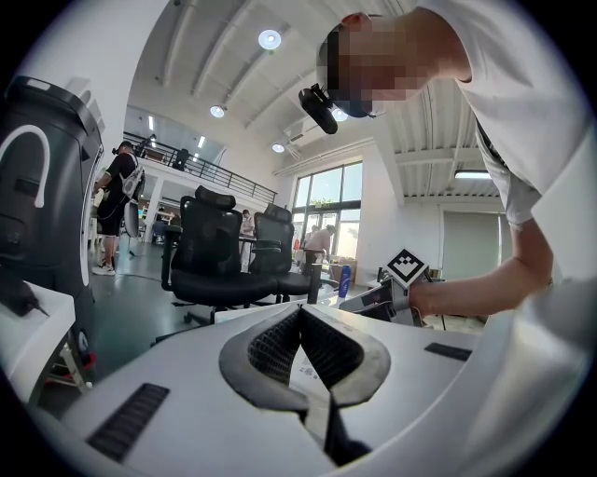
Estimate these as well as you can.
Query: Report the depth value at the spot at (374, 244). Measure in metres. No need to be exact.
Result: 3.9 m
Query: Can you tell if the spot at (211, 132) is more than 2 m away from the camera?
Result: yes
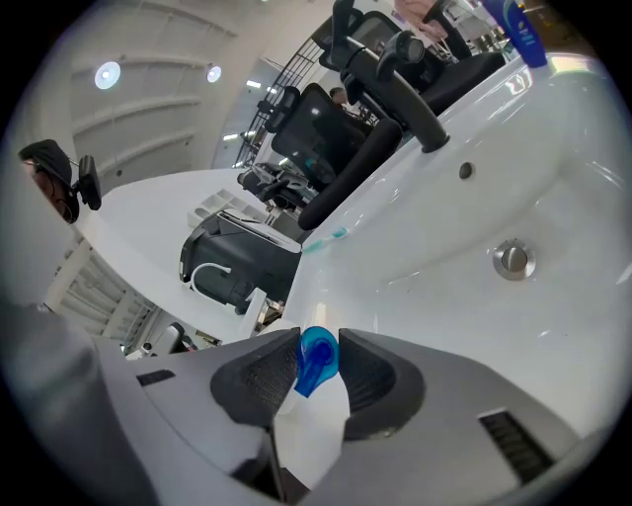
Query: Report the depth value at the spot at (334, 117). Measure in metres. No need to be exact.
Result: 0.7 m
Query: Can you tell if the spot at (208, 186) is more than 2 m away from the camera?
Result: yes
